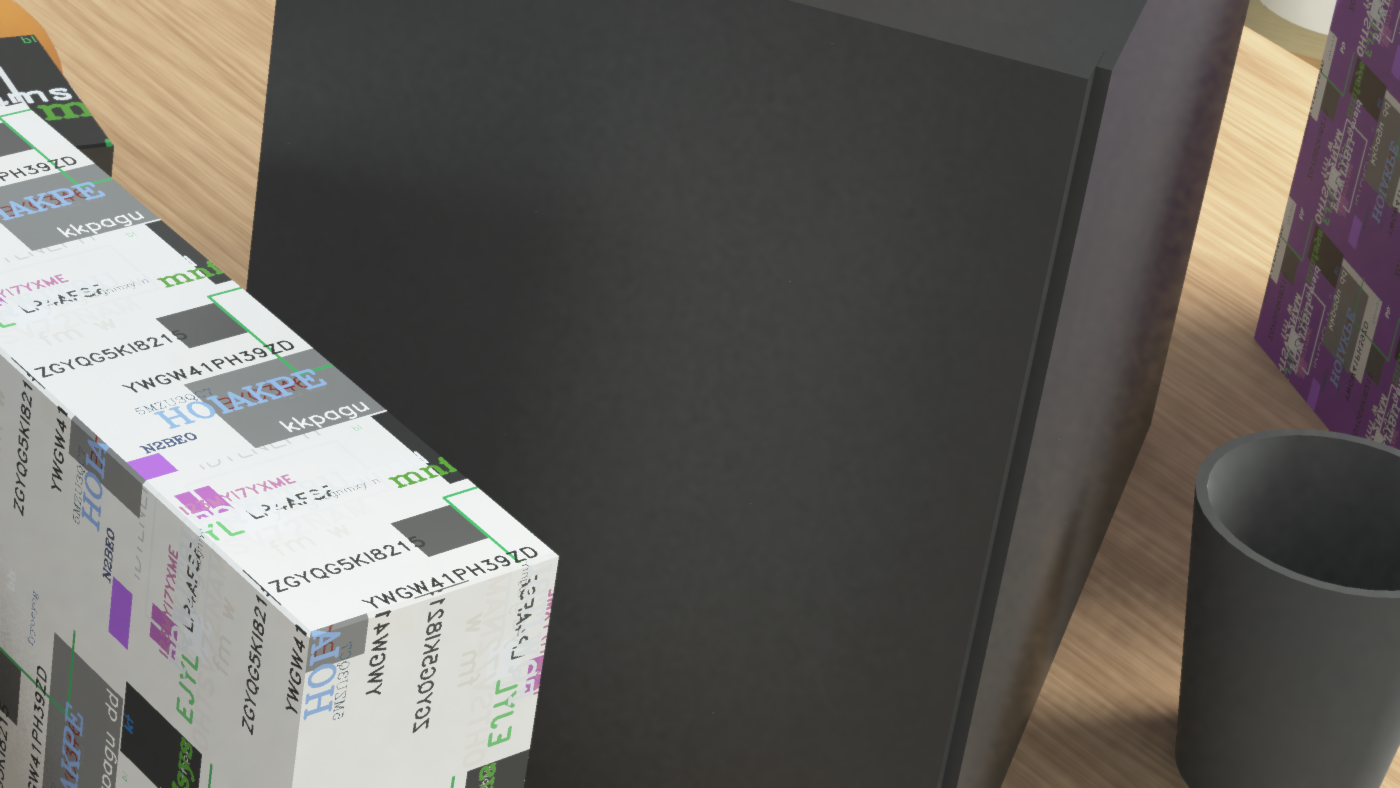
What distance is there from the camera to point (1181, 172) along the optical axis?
3.724 ft

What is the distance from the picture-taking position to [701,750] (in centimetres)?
100.1

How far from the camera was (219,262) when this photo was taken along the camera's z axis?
1275 millimetres

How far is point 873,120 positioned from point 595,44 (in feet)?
0.201

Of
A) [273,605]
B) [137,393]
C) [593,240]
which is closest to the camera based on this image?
[273,605]

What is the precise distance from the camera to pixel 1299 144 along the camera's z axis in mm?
1436

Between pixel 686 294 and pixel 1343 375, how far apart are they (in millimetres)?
379

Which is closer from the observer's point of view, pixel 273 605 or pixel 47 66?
pixel 273 605

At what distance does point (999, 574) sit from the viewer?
0.965m

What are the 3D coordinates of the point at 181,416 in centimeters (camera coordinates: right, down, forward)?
(-10.4, 0.5, 88.0)

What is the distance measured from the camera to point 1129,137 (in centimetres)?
97.3

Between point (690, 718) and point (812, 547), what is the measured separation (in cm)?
5.8

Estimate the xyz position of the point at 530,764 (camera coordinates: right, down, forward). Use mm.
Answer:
(-39, 86, 1017)

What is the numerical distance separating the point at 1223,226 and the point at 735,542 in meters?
0.447

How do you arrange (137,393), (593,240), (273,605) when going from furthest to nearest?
1. (593,240)
2. (137,393)
3. (273,605)

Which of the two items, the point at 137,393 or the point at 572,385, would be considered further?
the point at 572,385

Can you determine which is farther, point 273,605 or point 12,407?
point 12,407

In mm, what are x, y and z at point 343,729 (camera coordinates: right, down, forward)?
(-69, 65, 843)

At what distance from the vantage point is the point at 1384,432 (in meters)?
1.252

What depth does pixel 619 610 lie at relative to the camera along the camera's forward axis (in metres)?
0.989

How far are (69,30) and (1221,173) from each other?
37.2cm

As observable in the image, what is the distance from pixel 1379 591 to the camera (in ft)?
3.483

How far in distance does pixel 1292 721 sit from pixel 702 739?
171mm
